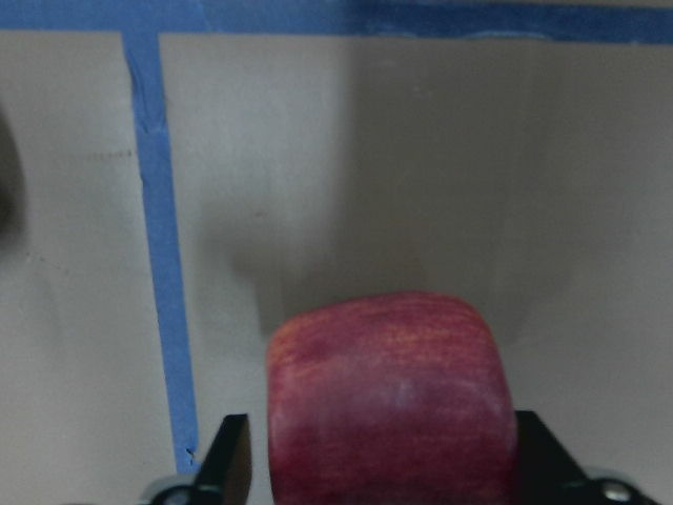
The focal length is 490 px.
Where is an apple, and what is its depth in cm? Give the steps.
Pixel: (391, 410)
Edges: (268, 398), (509, 398)
Size in pixels = 509 - 268 = 241 px
Real size ≈ 6.0 cm
Distance from the camera = focal length * real size / size in pixels = 490 * 6.0 / 241 = 12.2 cm
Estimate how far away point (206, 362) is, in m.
0.181
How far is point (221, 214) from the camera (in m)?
0.161
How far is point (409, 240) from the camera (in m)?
0.168
